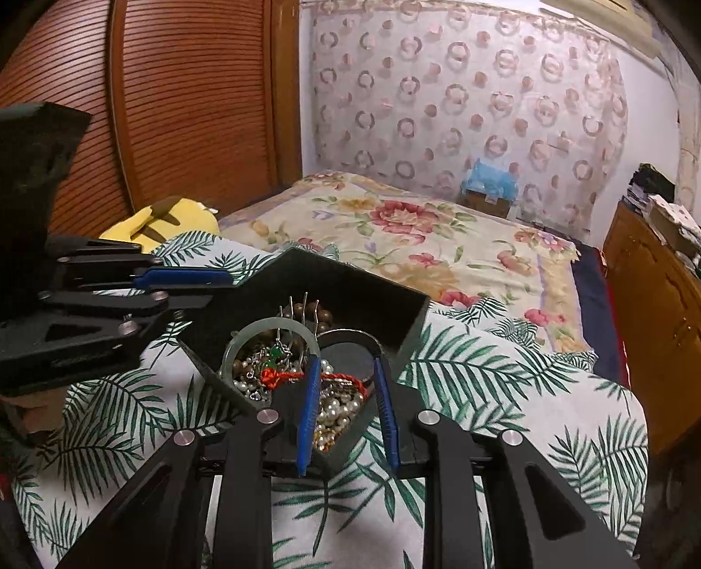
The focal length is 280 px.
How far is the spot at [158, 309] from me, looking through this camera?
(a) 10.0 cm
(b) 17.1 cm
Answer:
(a) 10.0 cm
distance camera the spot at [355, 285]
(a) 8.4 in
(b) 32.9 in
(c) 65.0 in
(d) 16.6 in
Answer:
(a) 8.4 in
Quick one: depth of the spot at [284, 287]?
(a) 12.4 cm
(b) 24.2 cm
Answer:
(b) 24.2 cm
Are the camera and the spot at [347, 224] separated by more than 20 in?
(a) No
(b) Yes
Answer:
(b) Yes
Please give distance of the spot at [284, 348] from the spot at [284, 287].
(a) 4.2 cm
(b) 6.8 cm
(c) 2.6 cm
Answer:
(b) 6.8 cm
